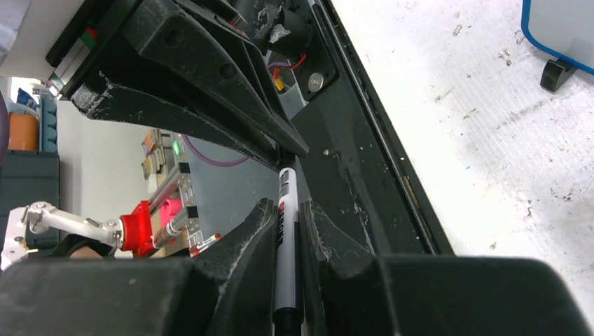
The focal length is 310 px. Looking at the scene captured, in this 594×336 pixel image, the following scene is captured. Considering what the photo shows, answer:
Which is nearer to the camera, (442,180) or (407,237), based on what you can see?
(442,180)

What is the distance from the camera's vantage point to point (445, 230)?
0.318 meters

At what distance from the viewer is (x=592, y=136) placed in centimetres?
23.8

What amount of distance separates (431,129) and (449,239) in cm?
11.9

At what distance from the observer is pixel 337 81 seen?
1.410 feet

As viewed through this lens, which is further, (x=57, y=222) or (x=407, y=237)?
(x=57, y=222)

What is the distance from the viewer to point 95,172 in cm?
218.4

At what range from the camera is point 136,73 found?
0.433 ft

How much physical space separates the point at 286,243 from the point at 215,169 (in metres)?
0.603

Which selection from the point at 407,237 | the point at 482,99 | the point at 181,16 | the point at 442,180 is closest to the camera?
the point at 181,16

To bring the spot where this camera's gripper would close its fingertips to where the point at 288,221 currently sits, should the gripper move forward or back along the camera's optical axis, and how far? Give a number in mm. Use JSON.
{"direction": "back", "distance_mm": 25}

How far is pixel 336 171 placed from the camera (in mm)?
426

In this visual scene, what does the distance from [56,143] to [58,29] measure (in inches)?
100.92

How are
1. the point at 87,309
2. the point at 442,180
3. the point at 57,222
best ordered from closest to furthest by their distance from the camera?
the point at 87,309, the point at 442,180, the point at 57,222

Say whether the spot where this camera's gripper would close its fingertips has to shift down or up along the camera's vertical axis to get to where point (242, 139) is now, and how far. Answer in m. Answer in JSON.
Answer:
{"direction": "up", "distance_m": 0.034}

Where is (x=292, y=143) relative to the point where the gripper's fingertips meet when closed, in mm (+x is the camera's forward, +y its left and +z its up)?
(37, -2, 33)

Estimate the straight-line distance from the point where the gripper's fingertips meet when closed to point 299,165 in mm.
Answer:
331

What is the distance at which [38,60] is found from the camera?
116 millimetres

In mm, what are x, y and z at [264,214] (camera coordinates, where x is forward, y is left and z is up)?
(113, 11, -17)

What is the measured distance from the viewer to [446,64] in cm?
32.1

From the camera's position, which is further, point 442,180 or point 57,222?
point 57,222

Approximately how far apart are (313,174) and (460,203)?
0.678ft

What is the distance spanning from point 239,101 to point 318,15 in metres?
0.364

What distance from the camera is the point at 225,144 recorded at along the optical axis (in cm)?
17.5

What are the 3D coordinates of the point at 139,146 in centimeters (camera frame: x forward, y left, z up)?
(246.9, 126.6, 17.1)

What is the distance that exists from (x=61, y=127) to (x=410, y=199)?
2.623 meters

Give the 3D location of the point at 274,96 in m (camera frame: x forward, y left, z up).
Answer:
(0.198, 0.013, 0.046)
